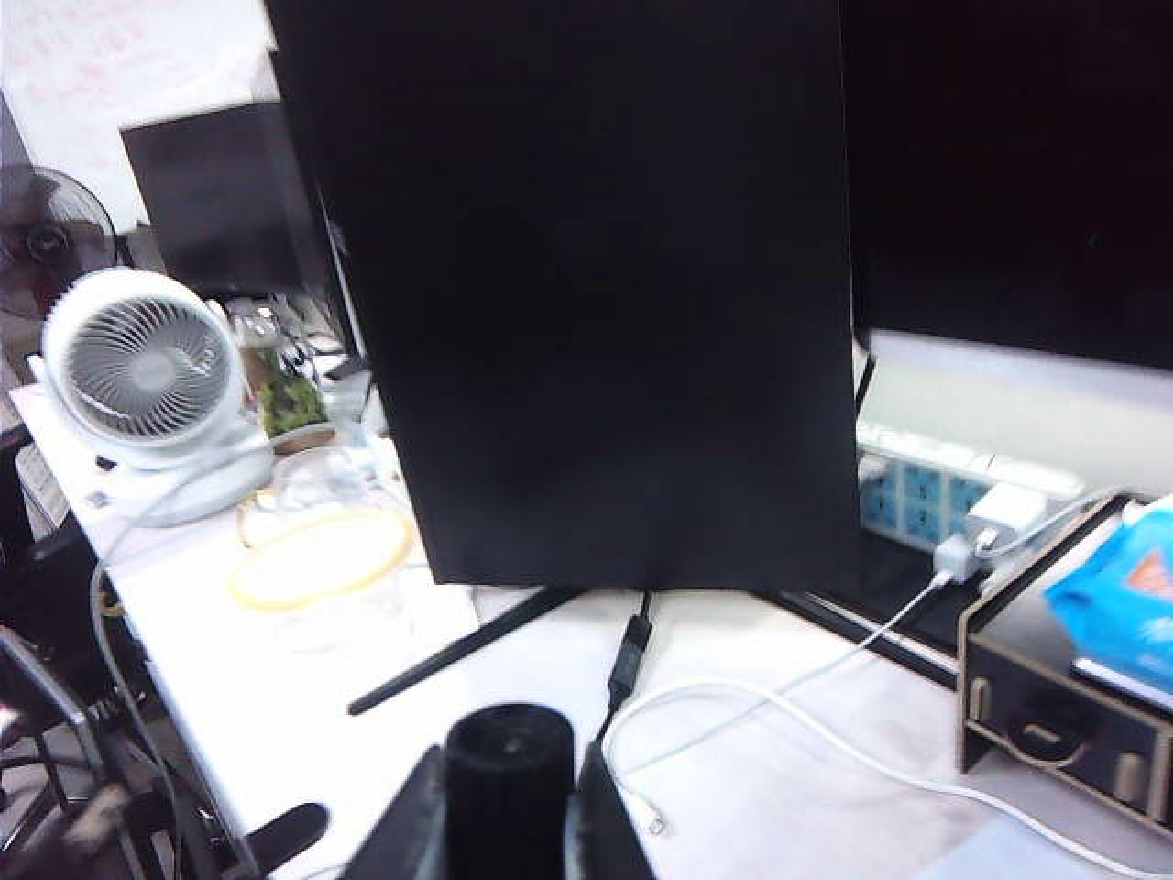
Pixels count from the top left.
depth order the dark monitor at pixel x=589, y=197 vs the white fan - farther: the white fan
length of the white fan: 0.317 meters
